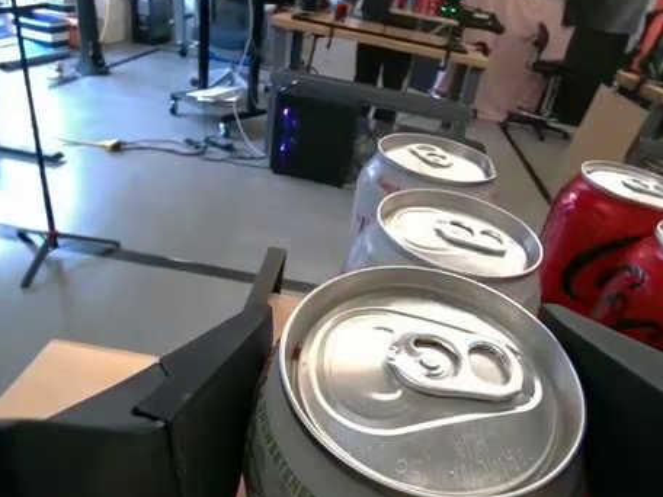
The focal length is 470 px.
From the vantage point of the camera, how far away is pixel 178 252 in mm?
2089

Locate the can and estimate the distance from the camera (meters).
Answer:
[415, 377], 0.079 meters

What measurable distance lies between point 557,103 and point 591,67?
14.65 inches

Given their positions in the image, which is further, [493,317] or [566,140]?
[566,140]

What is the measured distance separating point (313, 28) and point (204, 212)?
1187 mm

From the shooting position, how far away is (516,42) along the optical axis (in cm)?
380.4

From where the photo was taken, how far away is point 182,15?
4823 mm

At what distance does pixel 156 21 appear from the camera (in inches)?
195.37

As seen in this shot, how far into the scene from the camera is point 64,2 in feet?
13.736

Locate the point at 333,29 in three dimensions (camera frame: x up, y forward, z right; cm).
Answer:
(120.2, 257.7, 1.5)

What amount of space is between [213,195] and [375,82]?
4.199ft

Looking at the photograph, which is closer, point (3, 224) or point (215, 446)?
point (215, 446)

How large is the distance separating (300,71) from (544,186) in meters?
1.810

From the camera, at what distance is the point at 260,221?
242.1 cm

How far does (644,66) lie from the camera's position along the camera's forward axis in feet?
9.279

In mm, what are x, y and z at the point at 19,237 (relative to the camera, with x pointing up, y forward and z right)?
(45, 2005, -1275)

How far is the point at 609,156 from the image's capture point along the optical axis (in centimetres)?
290.4

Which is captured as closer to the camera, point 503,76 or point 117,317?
point 117,317
